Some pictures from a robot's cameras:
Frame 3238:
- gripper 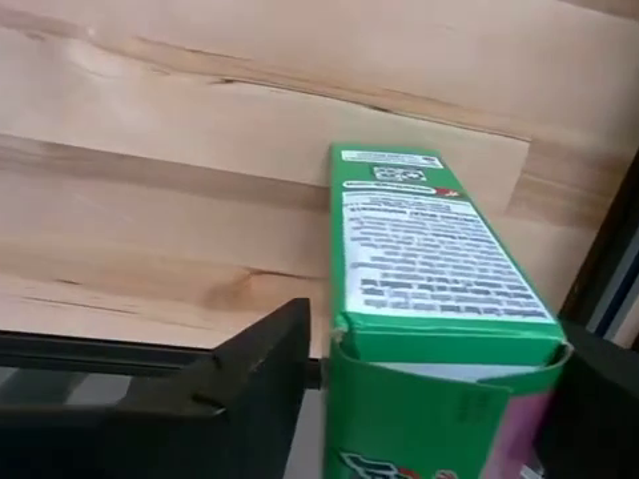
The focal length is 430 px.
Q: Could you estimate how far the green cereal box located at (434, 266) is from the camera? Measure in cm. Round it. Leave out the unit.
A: 8
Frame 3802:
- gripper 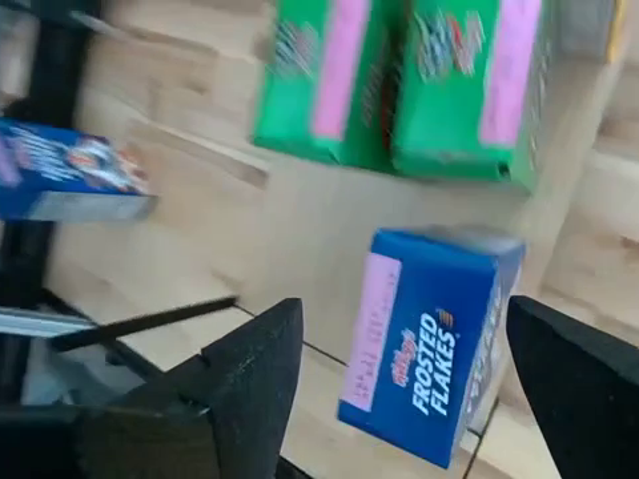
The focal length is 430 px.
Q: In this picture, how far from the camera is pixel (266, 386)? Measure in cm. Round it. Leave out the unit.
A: 8
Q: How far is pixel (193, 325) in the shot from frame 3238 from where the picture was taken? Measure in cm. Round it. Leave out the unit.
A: 21
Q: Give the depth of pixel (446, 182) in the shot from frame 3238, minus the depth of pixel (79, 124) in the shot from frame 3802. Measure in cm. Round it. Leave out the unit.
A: -38
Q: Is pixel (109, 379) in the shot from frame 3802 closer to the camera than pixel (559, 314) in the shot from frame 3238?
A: no
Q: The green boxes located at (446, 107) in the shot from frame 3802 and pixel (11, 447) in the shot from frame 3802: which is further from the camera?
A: green boxes located at (446, 107) in the shot from frame 3802
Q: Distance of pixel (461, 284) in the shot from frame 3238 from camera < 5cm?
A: no
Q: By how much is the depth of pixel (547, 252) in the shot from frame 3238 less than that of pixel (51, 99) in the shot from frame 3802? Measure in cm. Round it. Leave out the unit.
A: 29
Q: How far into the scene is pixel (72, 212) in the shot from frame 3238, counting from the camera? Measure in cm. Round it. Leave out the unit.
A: 19
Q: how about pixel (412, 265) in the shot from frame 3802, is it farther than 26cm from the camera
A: no
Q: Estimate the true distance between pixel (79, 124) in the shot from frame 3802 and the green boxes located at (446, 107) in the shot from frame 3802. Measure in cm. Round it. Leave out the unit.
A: 50
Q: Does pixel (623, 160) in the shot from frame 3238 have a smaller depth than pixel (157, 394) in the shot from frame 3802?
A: no
